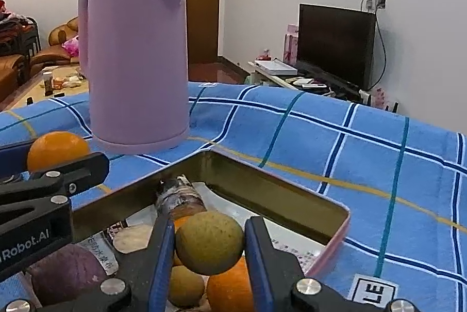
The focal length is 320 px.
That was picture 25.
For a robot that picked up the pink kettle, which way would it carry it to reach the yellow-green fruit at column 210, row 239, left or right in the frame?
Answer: Right
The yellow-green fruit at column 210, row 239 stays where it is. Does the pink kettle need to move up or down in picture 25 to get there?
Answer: Down
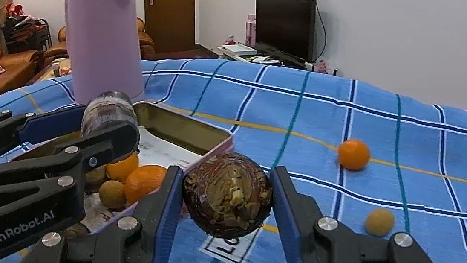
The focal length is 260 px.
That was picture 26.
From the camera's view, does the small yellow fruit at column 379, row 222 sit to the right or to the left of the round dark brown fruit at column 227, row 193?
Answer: Right
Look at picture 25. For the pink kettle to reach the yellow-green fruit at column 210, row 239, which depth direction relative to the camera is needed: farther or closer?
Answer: Closer
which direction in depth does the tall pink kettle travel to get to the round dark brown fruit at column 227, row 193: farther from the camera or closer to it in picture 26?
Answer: Closer
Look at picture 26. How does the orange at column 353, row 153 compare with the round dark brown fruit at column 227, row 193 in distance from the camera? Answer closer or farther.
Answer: Farther
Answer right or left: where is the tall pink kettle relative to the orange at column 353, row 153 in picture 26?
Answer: Left
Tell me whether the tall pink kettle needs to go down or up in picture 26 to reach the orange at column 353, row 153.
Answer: Down
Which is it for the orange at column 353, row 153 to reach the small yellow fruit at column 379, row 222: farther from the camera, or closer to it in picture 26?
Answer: Closer
